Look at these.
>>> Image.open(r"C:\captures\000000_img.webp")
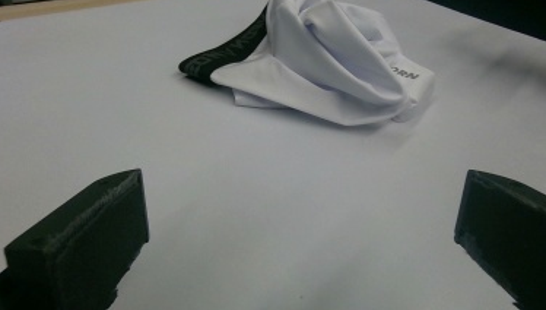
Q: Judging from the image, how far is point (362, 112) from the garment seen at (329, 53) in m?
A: ~0.052 m.
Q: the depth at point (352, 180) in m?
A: ~0.216 m.
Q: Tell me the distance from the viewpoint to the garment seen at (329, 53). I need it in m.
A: ~0.239 m.
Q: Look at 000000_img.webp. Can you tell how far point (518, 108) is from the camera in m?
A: ~0.322 m.
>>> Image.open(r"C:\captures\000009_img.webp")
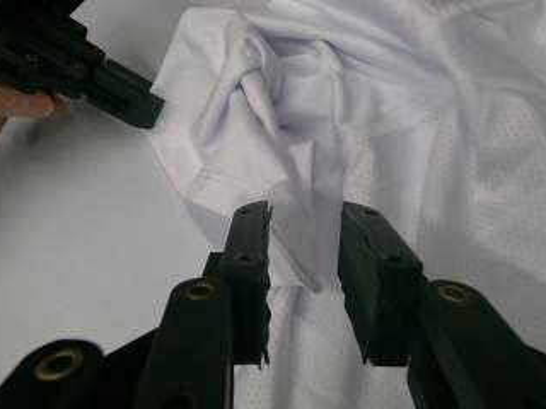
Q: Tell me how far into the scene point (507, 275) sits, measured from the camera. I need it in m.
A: ~0.127 m.
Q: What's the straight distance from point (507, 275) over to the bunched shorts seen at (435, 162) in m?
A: ~0.051 m.
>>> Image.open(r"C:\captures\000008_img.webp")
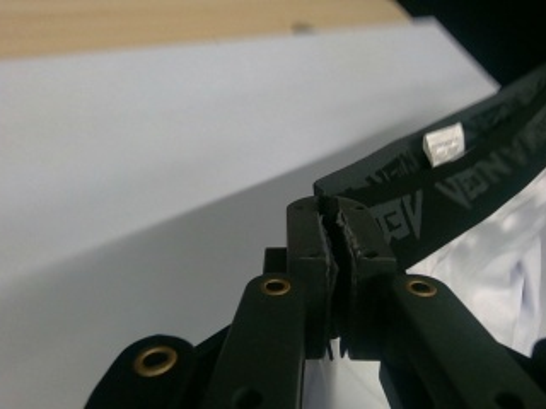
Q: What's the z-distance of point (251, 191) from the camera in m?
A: ~0.279 m.
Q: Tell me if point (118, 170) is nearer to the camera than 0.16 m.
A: No.
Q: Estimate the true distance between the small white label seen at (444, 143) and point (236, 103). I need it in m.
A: ~0.182 m.
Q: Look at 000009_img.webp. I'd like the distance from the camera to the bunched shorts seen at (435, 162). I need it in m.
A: ~0.154 m.
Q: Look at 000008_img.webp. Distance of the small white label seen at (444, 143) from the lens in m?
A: ~0.208 m.
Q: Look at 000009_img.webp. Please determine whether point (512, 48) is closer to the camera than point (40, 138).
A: Yes.
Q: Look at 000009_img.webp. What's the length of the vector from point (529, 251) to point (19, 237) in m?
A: ~0.274 m.
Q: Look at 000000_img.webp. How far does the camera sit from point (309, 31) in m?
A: ~0.243 m.
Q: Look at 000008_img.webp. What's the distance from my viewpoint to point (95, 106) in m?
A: ~0.270 m.
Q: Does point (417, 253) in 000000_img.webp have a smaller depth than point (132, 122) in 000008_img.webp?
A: Yes.
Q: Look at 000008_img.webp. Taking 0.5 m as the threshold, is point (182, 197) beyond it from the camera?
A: No.
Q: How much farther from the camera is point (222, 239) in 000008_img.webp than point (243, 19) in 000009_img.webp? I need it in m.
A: 0.062 m.
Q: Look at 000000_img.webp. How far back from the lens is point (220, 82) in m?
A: ~0.260 m.
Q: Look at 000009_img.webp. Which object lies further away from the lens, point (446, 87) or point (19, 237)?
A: Point (19, 237).
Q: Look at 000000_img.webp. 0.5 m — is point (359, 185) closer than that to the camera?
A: Yes.
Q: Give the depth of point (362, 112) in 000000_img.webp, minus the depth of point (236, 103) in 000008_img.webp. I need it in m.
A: -0.073 m.
